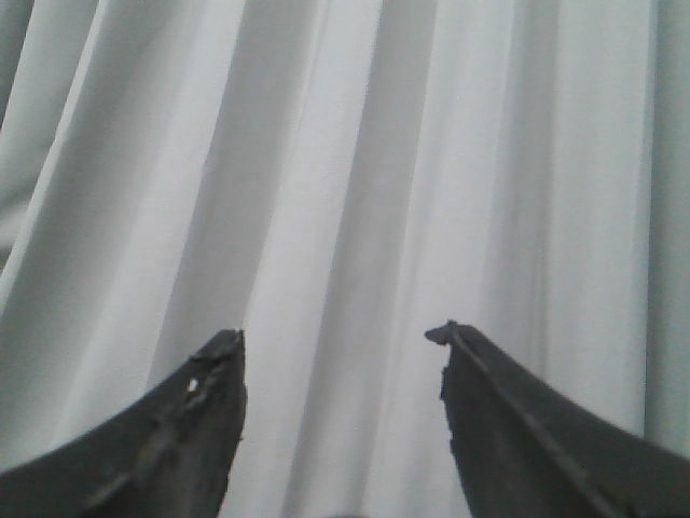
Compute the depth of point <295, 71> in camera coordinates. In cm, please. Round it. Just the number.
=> 72
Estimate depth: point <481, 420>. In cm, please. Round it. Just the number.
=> 9
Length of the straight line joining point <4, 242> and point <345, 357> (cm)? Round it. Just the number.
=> 44
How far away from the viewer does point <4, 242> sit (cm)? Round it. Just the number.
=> 66
